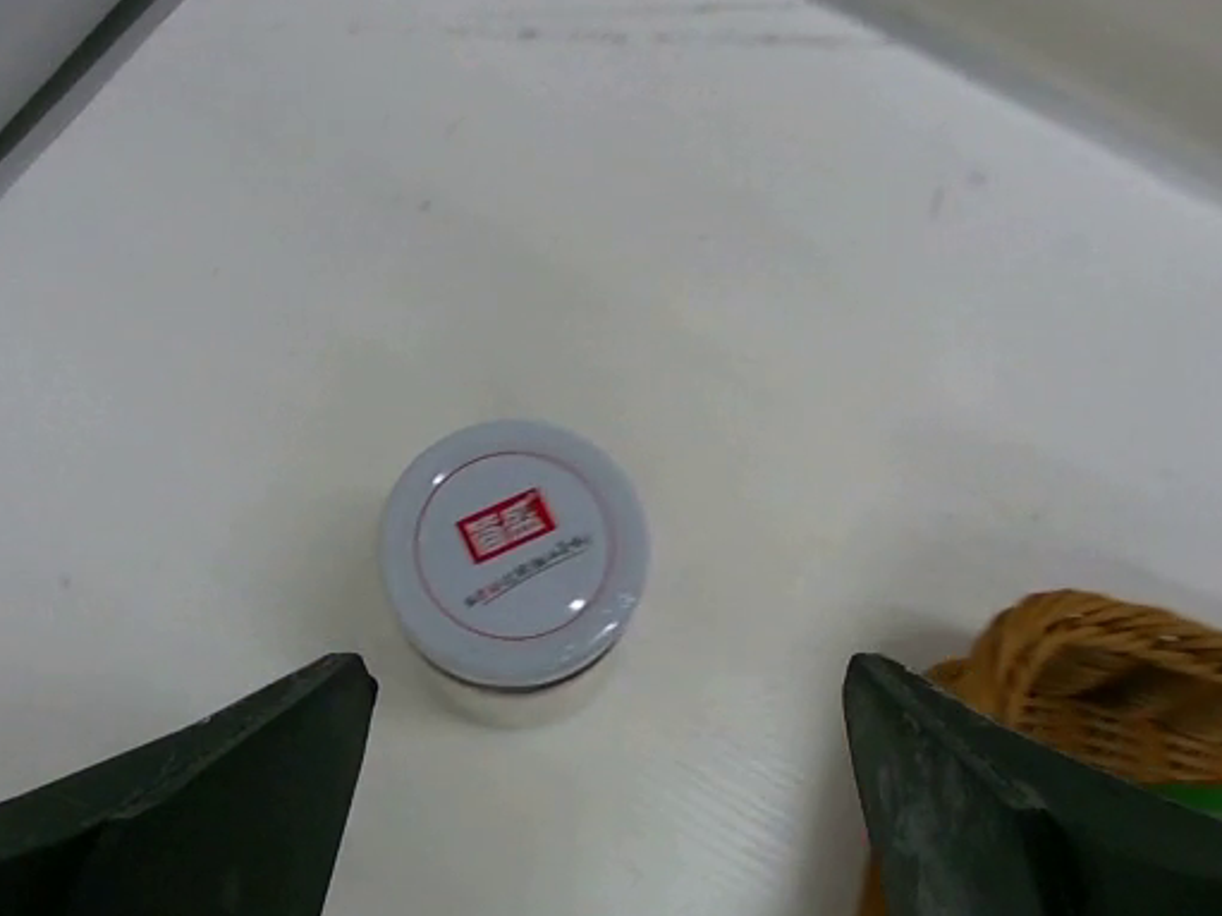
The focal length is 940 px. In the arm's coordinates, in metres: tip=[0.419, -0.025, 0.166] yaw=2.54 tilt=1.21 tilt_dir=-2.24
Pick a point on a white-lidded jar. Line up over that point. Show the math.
White-lidded jar: at (515, 541)
Spot straight below the gripper: (537, 778)
Gap right in the picture: about -0.013 m
Gap up in the picture: about 0.042 m
Picture right, in the arm's axes = (cos(yaw), sin(yaw)) = (cos(2.54), sin(2.54)) = (-0.824, 0.566)
Picture up, in the arm's axes = (-sin(yaw), cos(yaw)) = (-0.566, -0.824)
Move = gap right * picture right + gap up * picture up = -0.013 * (-0.824, 0.566) + 0.042 * (-0.566, -0.824) = (-0.013, -0.042) m
Goal = tip + move = (0.419, -0.025) + (-0.013, -0.042) = (0.406, -0.067) m
Length of the move = sqrt((-0.013)^2 + (-0.042)^2) = 0.044 m
Lined up before the move (within 0.02 m)? 0.044 >= 0.02, so no
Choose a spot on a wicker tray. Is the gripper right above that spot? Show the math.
Wicker tray: at (1132, 689)
Spot straight below the gripper: (537, 778)
Gap right in the picture: about 0.179 m
Gap up in the picture: about 0.024 m
Picture right, in the arm's axes = (cos(yaw), sin(yaw)) = (cos(2.54), sin(2.54)) = (-0.824, 0.566)
Picture up, in the arm's axes = (-sin(yaw), cos(yaw)) = (-0.566, -0.824)
Move = gap right * picture right + gap up * picture up = 0.179 * (-0.824, 0.566) + 0.024 * (-0.566, -0.824) = (-0.161, 0.082) m
Goal = tip + move = (0.419, -0.025) + (-0.161, 0.082) = (0.258, 0.057) m
Length of the move = sqrt((-0.161)^2 + 0.082^2) = 0.181 m
Lined up (within 0.02 m)? 0.181 >= 0.02, so no
